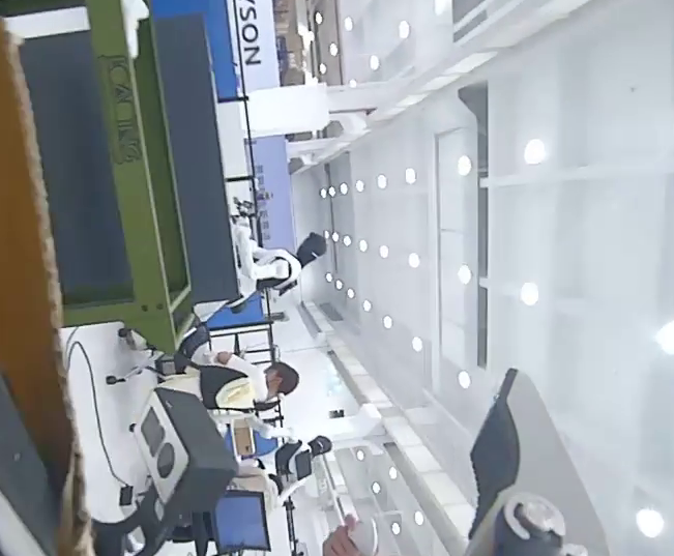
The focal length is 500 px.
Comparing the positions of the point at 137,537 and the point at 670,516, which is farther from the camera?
the point at 670,516

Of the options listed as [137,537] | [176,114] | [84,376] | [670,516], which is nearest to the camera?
[137,537]

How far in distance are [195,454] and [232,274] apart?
3.491 ft

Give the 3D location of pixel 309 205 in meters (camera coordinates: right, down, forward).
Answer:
(-0.461, -1.155, 8.246)

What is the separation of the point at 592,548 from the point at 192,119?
4.207ft

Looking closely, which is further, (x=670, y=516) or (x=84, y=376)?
(x=670, y=516)

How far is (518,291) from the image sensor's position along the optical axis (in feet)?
20.579

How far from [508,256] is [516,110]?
5.383 feet

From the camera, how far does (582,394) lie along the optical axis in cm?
553.0

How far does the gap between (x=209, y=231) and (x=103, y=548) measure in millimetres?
1039

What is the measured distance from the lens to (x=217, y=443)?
245 millimetres

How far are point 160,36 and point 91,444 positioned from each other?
6.627ft

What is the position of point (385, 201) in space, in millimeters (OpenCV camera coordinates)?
(736, -1173, 8175)

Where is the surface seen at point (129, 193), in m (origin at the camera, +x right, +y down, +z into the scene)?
(-0.323, -0.136, 0.760)

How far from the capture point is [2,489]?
7.1 cm

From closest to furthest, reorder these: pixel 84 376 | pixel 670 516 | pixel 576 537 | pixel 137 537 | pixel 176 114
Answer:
pixel 576 537 < pixel 137 537 < pixel 176 114 < pixel 84 376 < pixel 670 516

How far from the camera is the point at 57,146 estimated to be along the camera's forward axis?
1126mm

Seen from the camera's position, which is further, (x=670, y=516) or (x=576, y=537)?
(x=670, y=516)

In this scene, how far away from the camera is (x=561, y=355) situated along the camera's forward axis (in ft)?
18.838

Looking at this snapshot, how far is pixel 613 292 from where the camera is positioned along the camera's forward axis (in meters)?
5.203

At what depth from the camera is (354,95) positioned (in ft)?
24.183

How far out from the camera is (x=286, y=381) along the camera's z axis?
9.793 feet

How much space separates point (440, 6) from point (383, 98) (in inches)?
50.66
